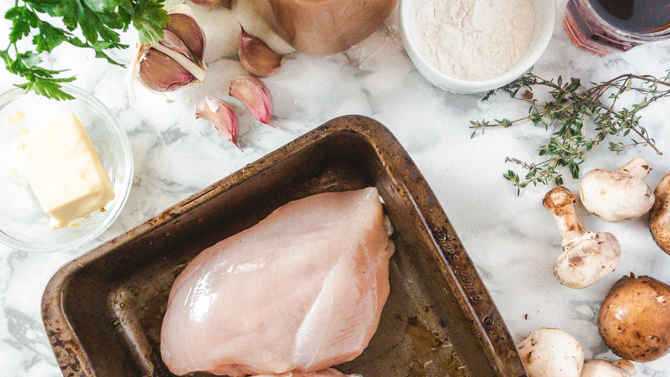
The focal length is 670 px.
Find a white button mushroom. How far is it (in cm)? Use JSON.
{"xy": [579, 244], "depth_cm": 41.7}
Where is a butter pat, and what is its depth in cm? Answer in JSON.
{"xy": [63, 170], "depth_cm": 40.8}
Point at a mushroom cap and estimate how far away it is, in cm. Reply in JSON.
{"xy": [615, 195], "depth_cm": 41.2}
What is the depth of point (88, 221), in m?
0.44
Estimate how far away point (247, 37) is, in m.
0.42
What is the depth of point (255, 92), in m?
0.44
